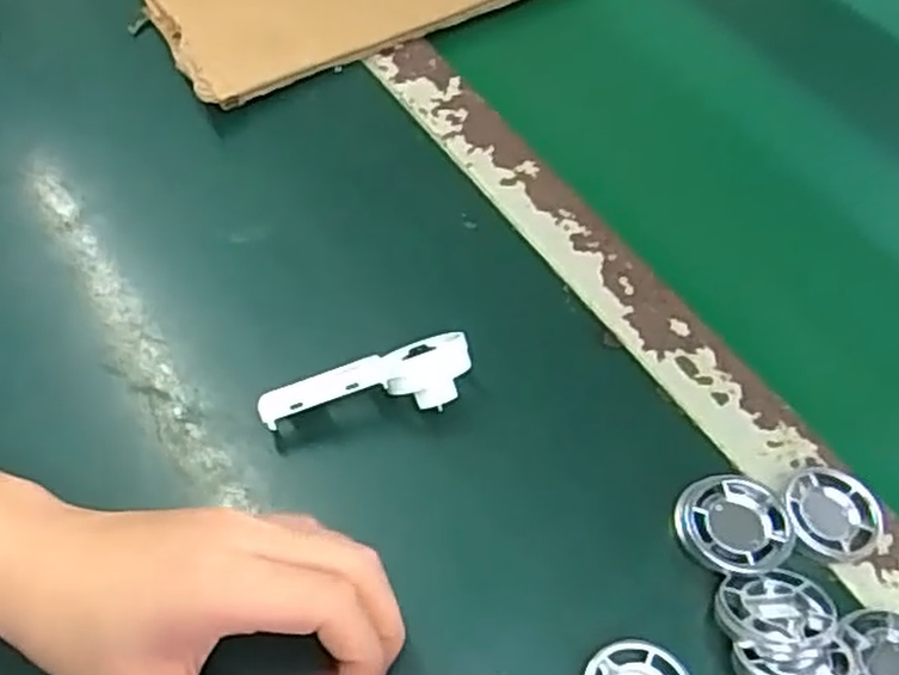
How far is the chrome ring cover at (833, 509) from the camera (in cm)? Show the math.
Endpoints: (786, 515), (884, 515)
True span ≈ 3.9 cm
Apparent span = 884 − 786 = 98 px
Focal length ≈ 830 px
Distance = focal length × true span / apparent span = 830 × 3.9 / 98 = 33.0 cm
